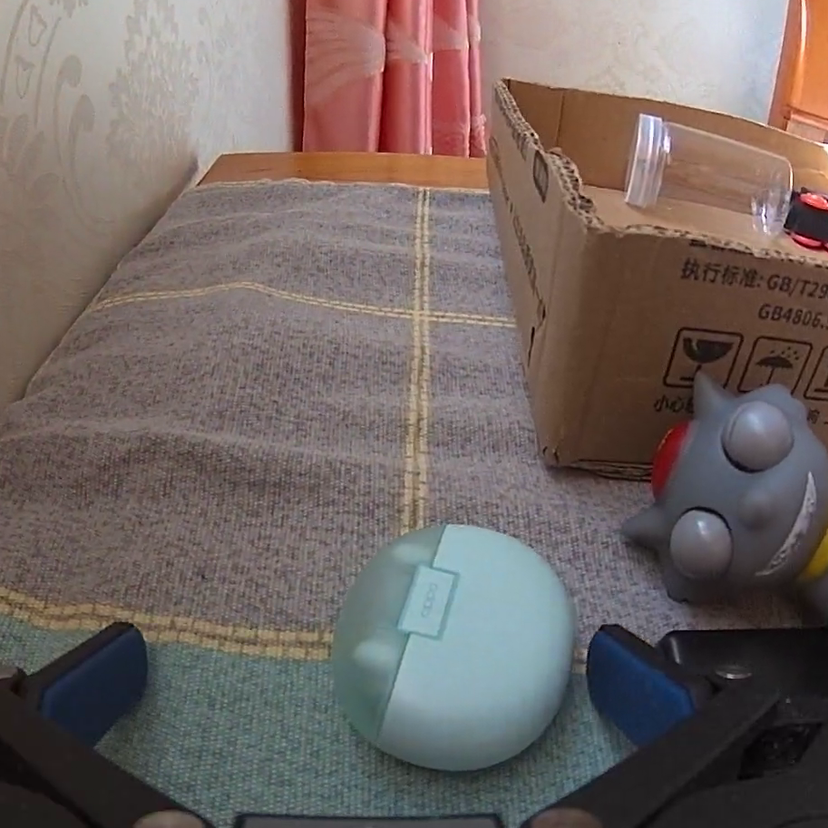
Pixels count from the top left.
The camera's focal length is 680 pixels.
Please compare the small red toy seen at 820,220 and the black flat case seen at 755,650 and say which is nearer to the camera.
the black flat case

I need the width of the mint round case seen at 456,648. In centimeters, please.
about 5.0 cm

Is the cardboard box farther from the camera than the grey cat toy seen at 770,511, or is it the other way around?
the cardboard box

